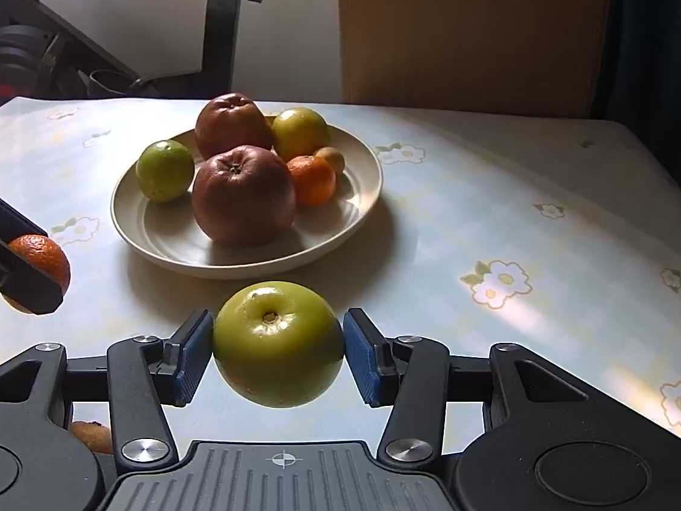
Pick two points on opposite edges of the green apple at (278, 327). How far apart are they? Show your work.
True size ≈ 3.9 cm
Opposite edges: (278, 281), (278, 407)
Size in pixels = 407 - 281 = 126 px
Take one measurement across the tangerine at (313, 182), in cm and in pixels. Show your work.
True size ≈ 3.4 cm
Opposite edges: (307, 156), (319, 204)
Size in pixels = √((319 - 307)² + (204 - 156)²) = 49 px
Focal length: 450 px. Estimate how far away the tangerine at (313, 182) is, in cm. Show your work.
Distance from the camera = focal length × true size / size in pixels = 450 × 3.4 / 49 = 31.2 cm
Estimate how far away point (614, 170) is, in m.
0.34
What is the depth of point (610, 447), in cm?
4.8
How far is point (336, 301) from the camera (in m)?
0.25
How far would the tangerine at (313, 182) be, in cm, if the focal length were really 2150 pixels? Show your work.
Distance from the camera = focal length × true size / size in pixels = 2150 × 3.4 / 49 = 149.2 cm
